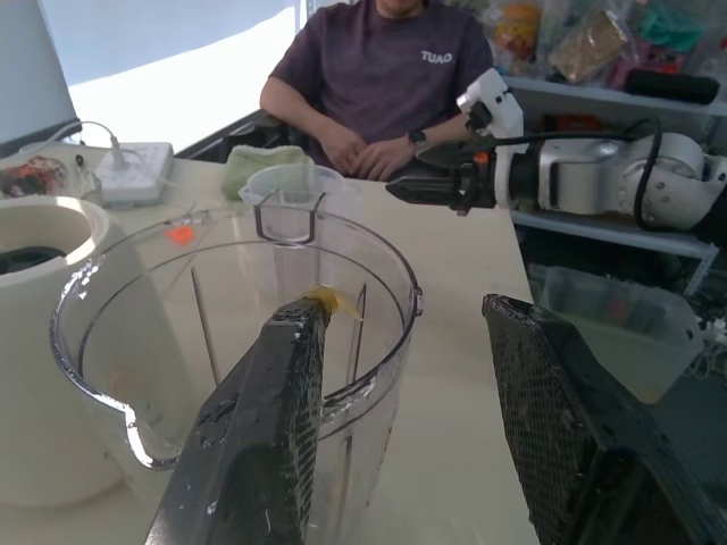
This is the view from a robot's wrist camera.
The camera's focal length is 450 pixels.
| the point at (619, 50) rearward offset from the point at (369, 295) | 97.6 cm |
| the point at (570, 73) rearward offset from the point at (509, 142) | 83.7 cm |
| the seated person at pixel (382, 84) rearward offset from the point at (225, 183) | 37.3 cm |
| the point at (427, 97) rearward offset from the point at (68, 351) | 86.7 cm |
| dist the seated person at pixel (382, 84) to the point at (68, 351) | 100.4 cm |
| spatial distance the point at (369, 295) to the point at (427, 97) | 91.4 cm |
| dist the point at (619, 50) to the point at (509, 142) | 109.7 cm |
